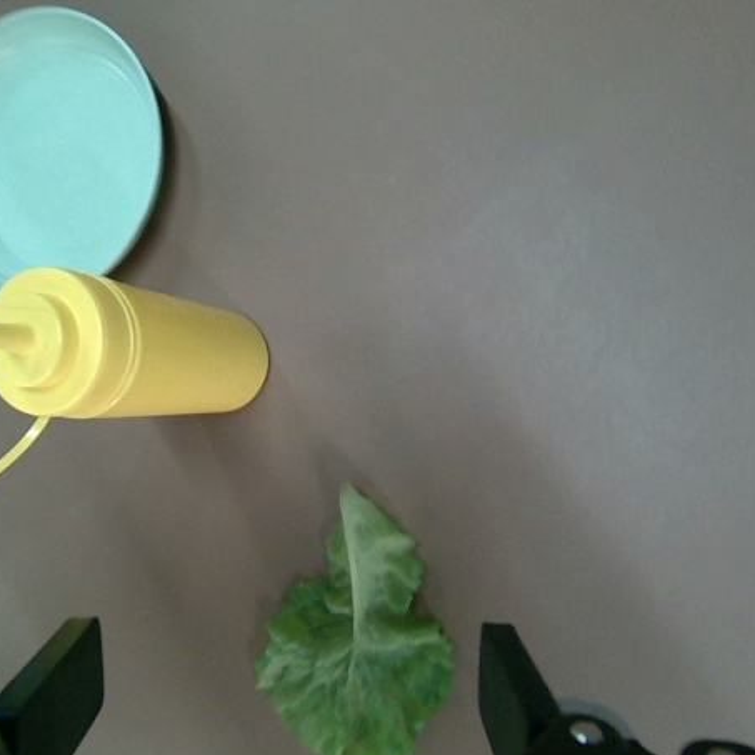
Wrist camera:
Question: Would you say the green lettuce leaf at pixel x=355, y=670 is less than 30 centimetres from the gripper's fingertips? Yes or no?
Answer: yes

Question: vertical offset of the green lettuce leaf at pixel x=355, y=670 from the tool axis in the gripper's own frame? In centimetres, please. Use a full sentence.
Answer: The TCP, moving up or down in gripper coordinates to center on the green lettuce leaf at pixel x=355, y=670, needs to go 12.0 centimetres down.

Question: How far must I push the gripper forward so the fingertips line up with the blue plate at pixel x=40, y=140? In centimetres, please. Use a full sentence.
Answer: In the pointing direction, the distance still to close between the jaws and the blue plate at pixel x=40, y=140 is 31.0 centimetres.

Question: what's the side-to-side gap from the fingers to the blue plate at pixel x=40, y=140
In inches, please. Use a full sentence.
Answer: To line the gripper up with the blue plate at pixel x=40, y=140, it needs to move 7.7 inches to the left.

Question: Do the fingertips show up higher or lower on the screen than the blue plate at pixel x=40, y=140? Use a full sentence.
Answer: In the image, the fingertips appear lower than the blue plate at pixel x=40, y=140.

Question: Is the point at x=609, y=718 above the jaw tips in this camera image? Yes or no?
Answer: No.

